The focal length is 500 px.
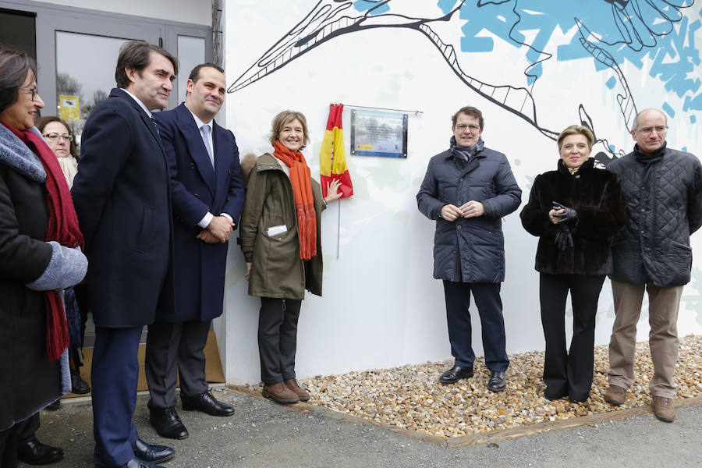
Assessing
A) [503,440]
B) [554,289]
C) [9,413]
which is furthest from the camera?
[554,289]

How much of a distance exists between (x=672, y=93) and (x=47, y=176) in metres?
5.69

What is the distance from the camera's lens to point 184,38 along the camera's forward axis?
446cm

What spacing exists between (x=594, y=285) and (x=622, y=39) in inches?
115

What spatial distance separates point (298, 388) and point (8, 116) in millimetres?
2447

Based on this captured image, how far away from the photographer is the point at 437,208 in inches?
144

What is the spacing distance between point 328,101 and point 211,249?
1.56 meters

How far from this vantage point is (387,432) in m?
2.98

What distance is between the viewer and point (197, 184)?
2951 mm

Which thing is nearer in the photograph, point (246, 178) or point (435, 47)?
point (246, 178)

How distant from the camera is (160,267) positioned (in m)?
2.32

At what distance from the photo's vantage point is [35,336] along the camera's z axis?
1704 millimetres

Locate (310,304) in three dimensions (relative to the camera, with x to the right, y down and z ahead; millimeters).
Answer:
(-318, 549, 3887)

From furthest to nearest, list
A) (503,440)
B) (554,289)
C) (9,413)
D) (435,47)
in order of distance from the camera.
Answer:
(435,47), (554,289), (503,440), (9,413)

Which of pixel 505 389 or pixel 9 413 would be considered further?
pixel 505 389

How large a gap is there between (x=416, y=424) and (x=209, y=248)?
1676mm

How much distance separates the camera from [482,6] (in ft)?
14.2

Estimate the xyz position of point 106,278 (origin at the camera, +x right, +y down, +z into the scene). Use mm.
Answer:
(-1071, 196, 2189)

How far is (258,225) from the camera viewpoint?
328 centimetres

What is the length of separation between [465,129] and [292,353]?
2045mm

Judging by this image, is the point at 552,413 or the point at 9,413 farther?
the point at 552,413

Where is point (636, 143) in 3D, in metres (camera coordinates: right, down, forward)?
(1.93, -0.61, 3.38)

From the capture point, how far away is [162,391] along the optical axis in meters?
2.85
